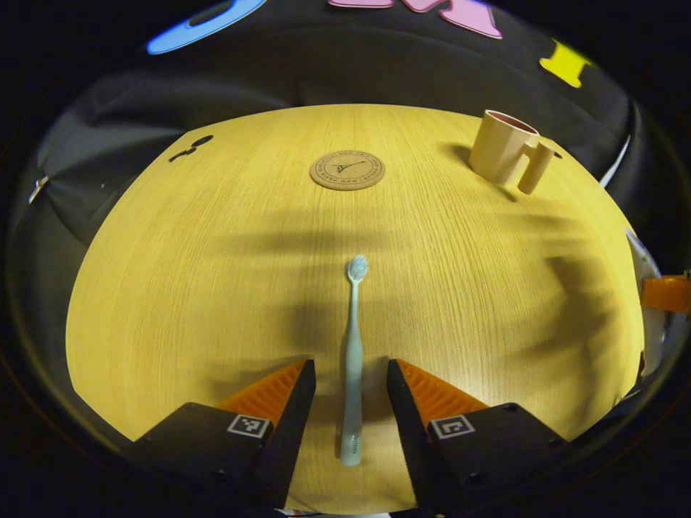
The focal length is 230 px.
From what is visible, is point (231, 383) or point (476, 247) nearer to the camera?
point (231, 383)

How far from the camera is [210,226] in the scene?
0.22 m

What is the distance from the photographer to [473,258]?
18.5 centimetres

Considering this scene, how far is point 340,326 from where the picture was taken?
158mm

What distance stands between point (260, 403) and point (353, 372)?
0.07 m

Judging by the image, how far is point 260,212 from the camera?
225mm

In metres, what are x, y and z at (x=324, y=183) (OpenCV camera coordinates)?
(-0.024, -0.097, 0.247)

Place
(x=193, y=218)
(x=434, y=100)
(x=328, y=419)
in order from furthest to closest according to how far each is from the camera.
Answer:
(x=434, y=100) > (x=193, y=218) > (x=328, y=419)

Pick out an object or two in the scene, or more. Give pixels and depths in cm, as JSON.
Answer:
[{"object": "toothbrush", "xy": [353, 360], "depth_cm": 13.9}, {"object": "cup", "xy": [504, 148], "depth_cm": 19.9}, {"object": "table", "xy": [195, 288], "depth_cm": 17.7}, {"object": "coaster", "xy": [347, 169], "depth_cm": 26.1}]

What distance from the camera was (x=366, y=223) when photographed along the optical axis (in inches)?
8.32

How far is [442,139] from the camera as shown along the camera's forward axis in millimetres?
316

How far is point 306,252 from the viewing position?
195 millimetres

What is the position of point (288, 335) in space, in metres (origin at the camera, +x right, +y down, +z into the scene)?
(-0.042, 0.063, 0.155)

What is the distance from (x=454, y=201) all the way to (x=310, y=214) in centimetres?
15.5

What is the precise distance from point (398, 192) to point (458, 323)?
163 millimetres

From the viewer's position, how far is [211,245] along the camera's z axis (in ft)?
0.67

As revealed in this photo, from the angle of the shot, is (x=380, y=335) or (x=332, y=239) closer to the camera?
(x=380, y=335)

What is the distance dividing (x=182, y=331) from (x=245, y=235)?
0.12 m
